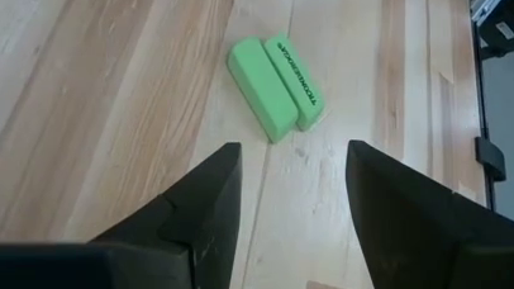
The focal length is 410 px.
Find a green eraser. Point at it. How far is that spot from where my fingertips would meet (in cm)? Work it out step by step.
Where the fingertips would meet: at (299, 158), depth ≈ 11.0 cm
Green eraser: at (251, 69), depth ≈ 22.5 cm
Ahead = object depth - fingertip depth = 22.5 - 11.0 = 11.5 cm
Right of the fingertips ≈ -1.5 cm
Down from the fingertips ≈ -2.9 cm
Total distance = √(ahead² + right² + down²) = √(11.5² + (-1.5)² + (-2.9)²) = 12.0 cm
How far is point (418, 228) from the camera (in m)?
0.068
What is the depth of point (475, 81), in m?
0.456
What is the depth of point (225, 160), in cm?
9.2
